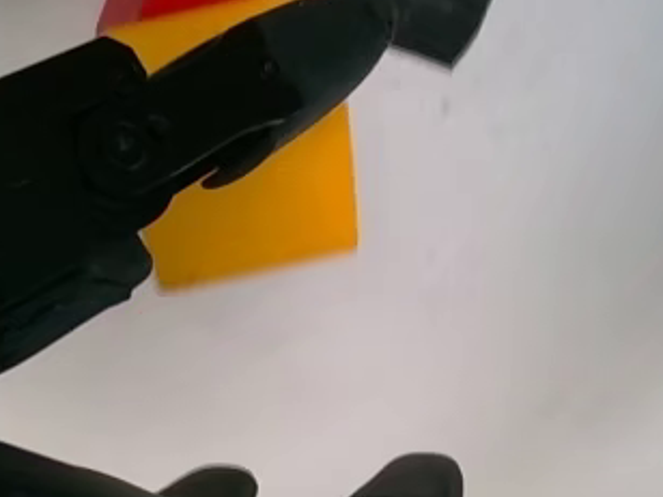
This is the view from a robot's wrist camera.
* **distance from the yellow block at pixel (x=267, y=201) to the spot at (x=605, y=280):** 0.251 metres
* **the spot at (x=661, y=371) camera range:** 0.462 metres
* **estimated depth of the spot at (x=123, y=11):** 0.219 metres
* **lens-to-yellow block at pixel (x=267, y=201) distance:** 0.187 metres
